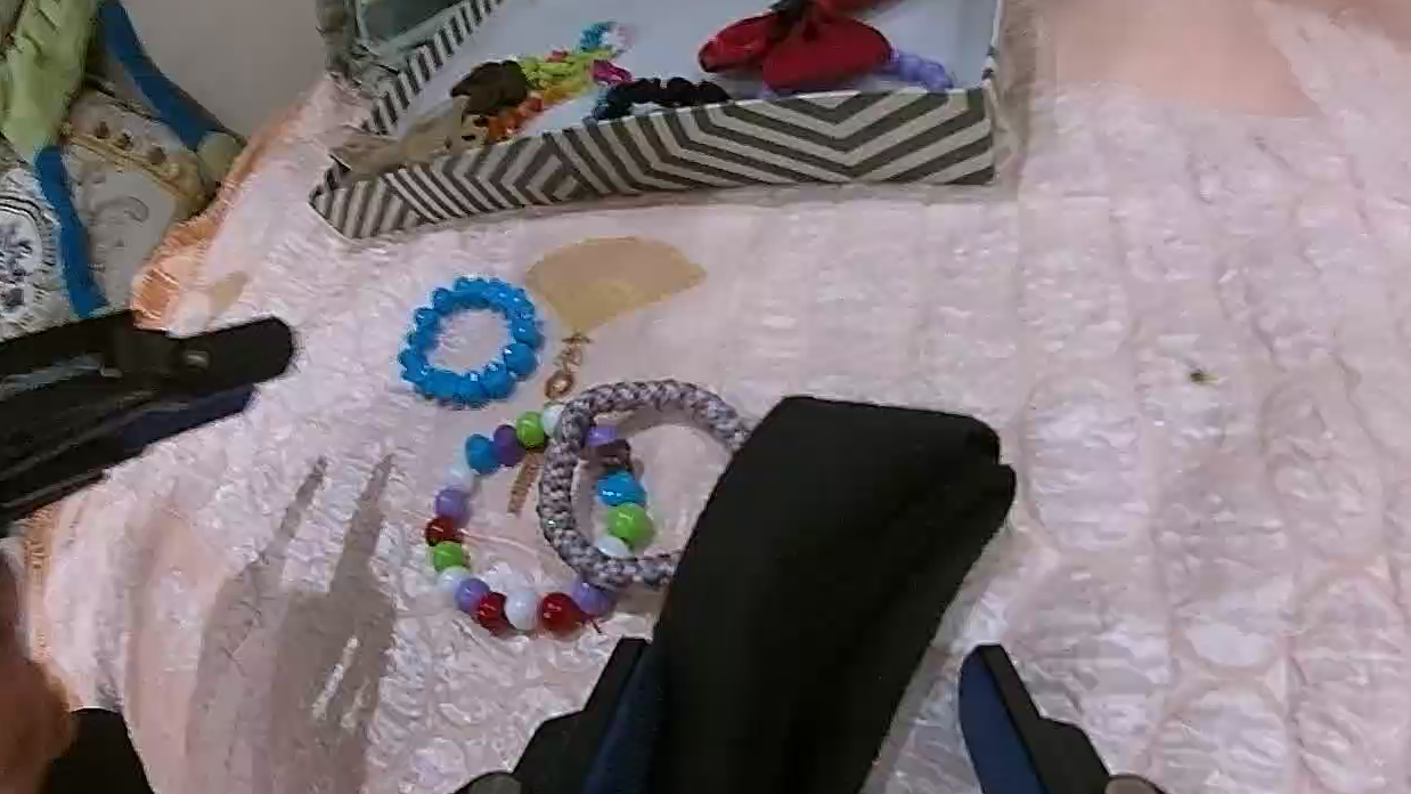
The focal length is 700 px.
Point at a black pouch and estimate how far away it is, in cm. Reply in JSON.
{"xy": [824, 643], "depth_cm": 10.9}
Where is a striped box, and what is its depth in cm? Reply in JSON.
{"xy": [723, 148], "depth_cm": 20.2}
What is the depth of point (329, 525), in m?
0.197
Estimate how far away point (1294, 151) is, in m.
0.165
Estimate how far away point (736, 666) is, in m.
0.104
